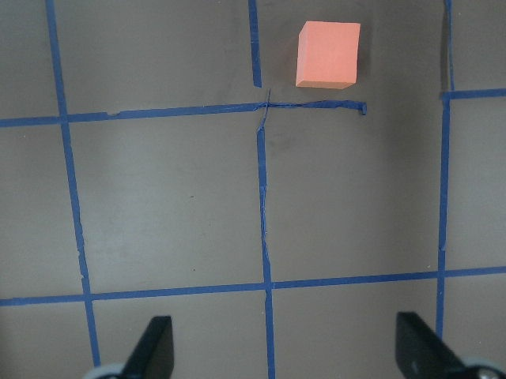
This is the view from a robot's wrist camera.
| the orange block at pixel column 327, row 43 side relative to gripper (left/right) | right |
| forward reach from the jaw tips to the orange block at pixel column 327, row 43 | 25.7 centimetres |
| Cam view up-or-down from the gripper's centerline for the orange block at pixel column 327, row 43 | up |
